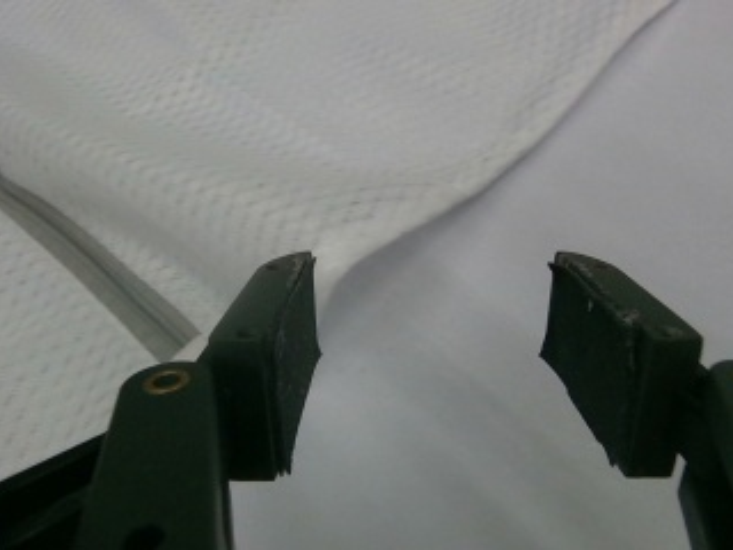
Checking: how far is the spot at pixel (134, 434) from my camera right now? 0.062 meters from the camera.
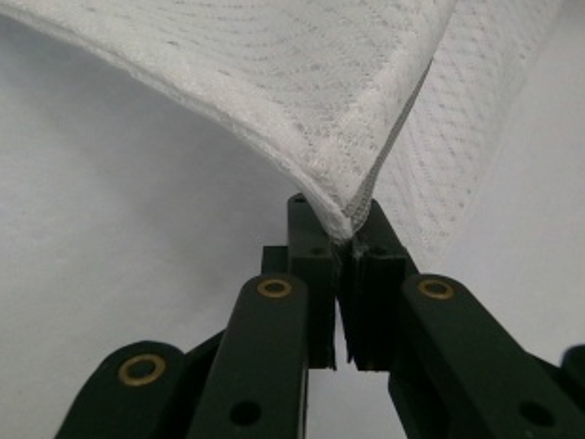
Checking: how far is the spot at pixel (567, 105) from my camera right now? 0.194 meters from the camera.
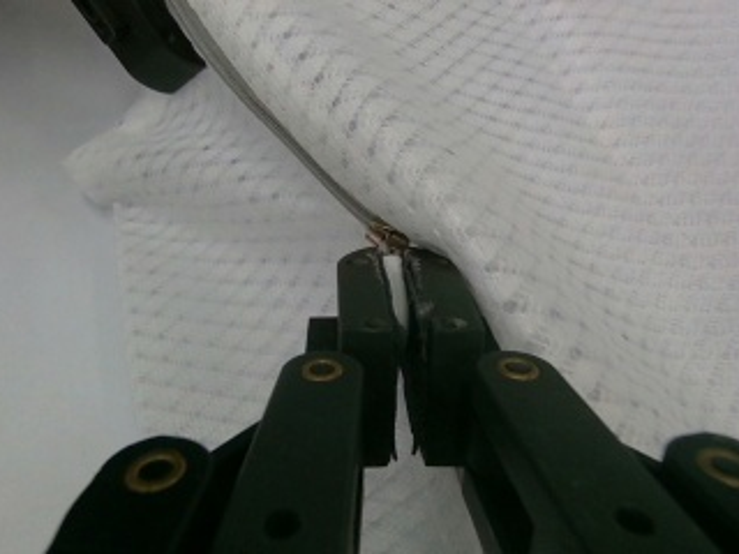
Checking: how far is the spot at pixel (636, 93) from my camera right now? 0.147 meters from the camera.
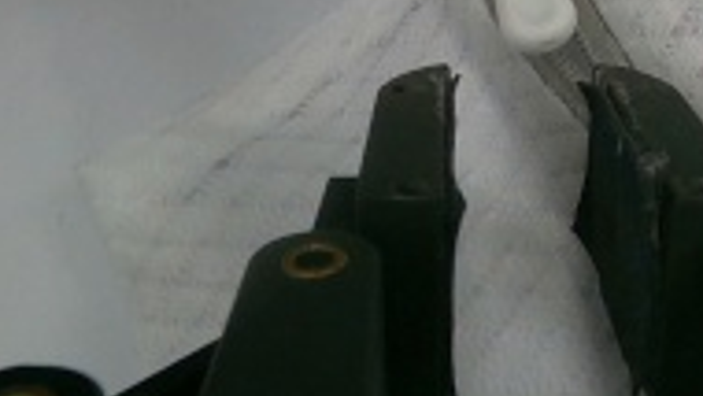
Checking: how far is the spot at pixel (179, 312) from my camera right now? 0.127 meters from the camera.
